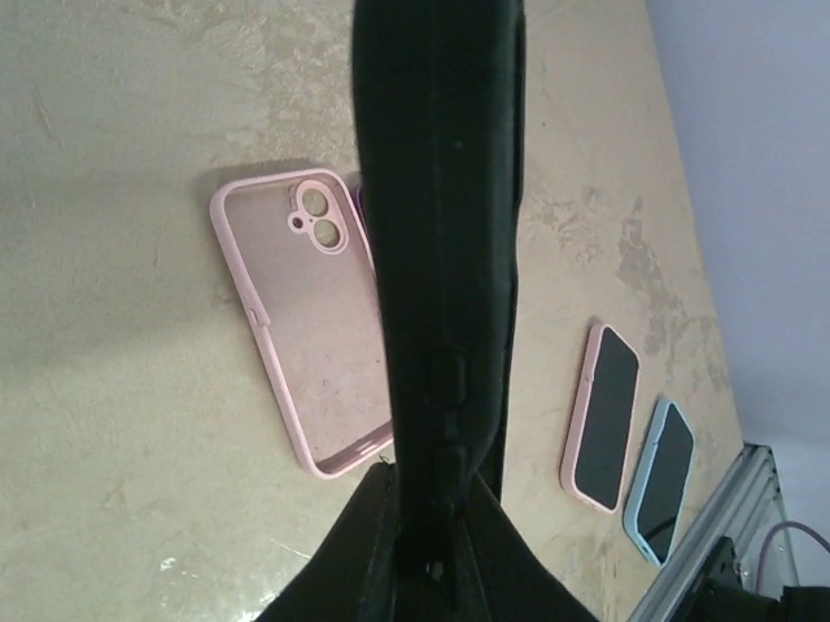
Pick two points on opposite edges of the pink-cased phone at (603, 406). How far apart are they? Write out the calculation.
Real span ≈ 15.1 cm
Edges: (587, 504), (616, 332)
Apparent span = √((616 - 587)² + (504 - 332)²) = 174 px
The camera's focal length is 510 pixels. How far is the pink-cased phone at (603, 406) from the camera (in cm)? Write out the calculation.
Depth = focal length × real span / apparent span = 510 × 15.1 / 174 = 44.3 cm
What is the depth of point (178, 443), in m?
0.214
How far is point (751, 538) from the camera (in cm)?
65.5
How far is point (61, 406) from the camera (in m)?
0.189
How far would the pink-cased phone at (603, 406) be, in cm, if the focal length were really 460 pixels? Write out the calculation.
Depth = focal length × real span / apparent span = 460 × 15.1 / 174 = 39.9 cm
